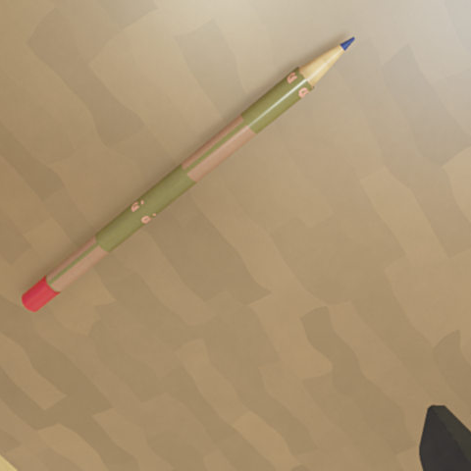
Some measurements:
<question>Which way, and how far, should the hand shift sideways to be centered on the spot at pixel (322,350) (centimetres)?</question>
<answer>right by 4.3 centimetres</answer>
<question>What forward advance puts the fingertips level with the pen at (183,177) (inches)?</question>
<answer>roughly 3.2 inches</answer>
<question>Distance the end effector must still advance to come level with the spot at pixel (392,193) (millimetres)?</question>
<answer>roughly 86 millimetres</answer>
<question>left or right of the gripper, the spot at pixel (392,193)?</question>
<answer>right</answer>
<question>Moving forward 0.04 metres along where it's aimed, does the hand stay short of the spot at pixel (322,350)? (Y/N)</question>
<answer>Y</answer>
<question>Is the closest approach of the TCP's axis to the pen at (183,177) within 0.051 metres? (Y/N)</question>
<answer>Y</answer>
